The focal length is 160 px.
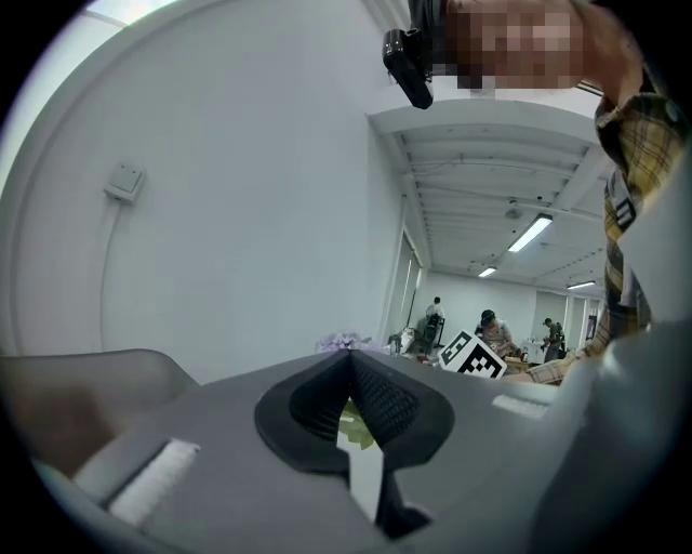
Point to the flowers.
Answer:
(343, 342)

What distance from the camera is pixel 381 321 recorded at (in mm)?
1805

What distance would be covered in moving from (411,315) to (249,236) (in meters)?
5.061

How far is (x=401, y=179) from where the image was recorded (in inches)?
66.02

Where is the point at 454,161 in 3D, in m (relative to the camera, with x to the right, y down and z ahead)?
(1.127, -1.195, 1.365)

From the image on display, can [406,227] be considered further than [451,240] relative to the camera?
No

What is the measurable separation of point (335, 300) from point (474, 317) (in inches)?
201.83

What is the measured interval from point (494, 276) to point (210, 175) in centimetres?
621.1

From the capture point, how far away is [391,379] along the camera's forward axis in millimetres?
70

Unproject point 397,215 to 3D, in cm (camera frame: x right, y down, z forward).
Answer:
(57.6, -68.8, 184.7)

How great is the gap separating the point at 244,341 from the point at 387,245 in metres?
1.486

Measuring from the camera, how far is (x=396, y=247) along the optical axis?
188.3 centimetres

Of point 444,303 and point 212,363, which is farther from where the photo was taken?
point 444,303

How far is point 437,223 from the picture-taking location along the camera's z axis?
9.304 ft

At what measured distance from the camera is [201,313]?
0.375m

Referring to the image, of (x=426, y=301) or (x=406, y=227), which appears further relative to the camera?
(x=426, y=301)

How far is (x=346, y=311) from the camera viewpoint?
3.621ft

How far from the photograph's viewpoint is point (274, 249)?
573 mm
